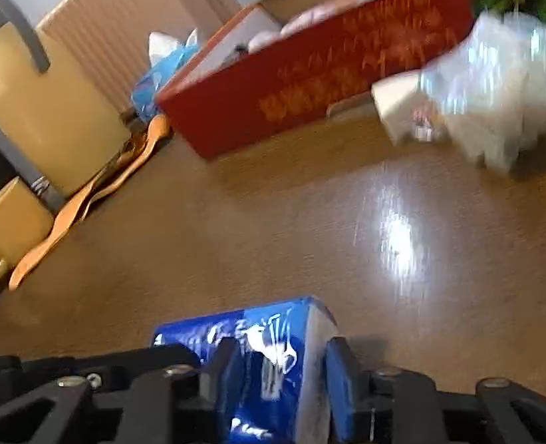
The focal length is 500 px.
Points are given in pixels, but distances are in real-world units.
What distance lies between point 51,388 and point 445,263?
14.8 centimetres

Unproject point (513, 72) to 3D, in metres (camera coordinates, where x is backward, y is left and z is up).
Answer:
(-0.169, -0.092, 0.058)

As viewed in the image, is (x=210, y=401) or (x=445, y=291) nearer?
(x=210, y=401)

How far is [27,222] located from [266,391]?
0.518 metres

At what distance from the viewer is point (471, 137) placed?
0.192m

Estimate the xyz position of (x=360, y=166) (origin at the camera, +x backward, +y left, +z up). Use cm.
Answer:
(-27.1, -4.9, 3.1)

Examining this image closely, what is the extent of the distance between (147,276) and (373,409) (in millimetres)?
254

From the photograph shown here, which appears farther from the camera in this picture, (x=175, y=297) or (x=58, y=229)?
(x=58, y=229)

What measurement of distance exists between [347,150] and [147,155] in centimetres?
30.4

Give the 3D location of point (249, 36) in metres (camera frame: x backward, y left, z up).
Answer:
(-0.493, 0.025, 0.194)

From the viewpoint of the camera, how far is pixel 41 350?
336 millimetres

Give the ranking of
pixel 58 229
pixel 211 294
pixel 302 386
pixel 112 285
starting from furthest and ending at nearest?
pixel 58 229 → pixel 112 285 → pixel 211 294 → pixel 302 386

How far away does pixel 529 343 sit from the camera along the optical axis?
136 mm

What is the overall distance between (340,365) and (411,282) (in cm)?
8.5

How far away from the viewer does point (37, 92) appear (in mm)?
567

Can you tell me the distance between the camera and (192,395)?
0.318 feet

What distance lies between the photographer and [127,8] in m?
0.643

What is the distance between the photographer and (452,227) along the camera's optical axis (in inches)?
7.66

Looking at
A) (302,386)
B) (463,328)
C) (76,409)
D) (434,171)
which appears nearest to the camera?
(76,409)

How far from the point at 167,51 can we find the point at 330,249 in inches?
17.83

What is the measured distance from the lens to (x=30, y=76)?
556 mm

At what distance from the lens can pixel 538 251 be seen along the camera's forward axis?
15.9 cm
